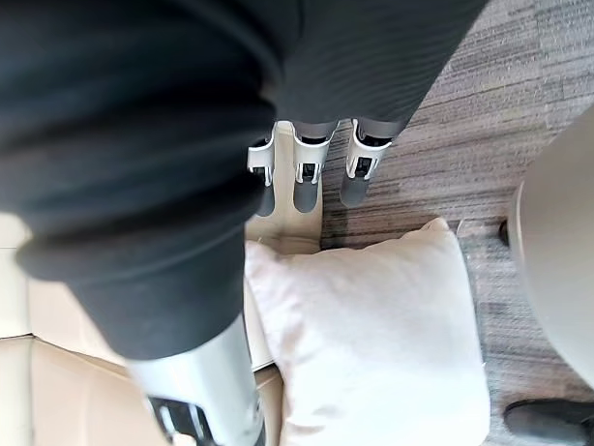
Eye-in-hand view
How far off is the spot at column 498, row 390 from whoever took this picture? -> Somewhere near 0.48 m.
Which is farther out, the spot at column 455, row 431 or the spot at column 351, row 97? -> I think the spot at column 455, row 431.
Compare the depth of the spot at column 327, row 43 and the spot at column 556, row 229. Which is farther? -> Looks like the spot at column 556, row 229.
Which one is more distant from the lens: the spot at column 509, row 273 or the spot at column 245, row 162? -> The spot at column 509, row 273 is the more distant one.
